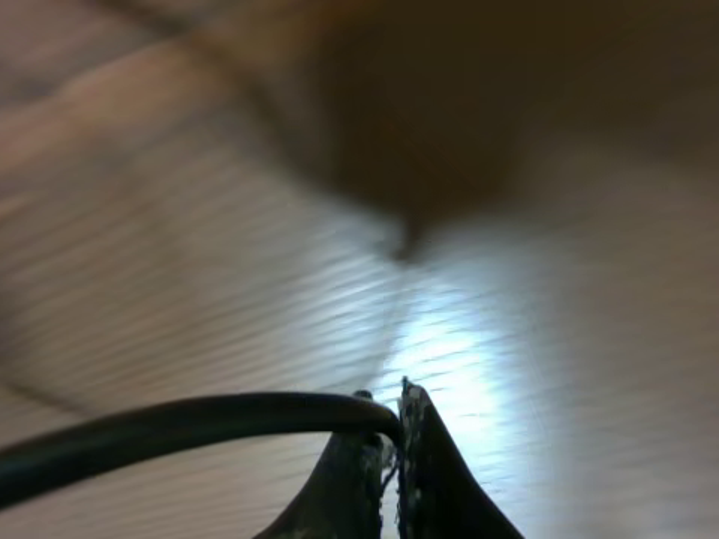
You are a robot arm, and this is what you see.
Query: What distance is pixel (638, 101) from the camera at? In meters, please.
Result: Close to 0.102 m.
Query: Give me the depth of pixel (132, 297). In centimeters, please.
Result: The camera is 14.5 cm from pixel (132, 297).
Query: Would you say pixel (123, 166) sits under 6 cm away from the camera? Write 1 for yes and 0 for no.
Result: 0
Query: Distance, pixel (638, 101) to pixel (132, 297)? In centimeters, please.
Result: It comes to 14.1 cm.
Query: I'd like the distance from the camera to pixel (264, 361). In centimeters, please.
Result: It's 14.6 cm away.
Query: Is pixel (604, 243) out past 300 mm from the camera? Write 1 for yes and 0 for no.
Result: 0
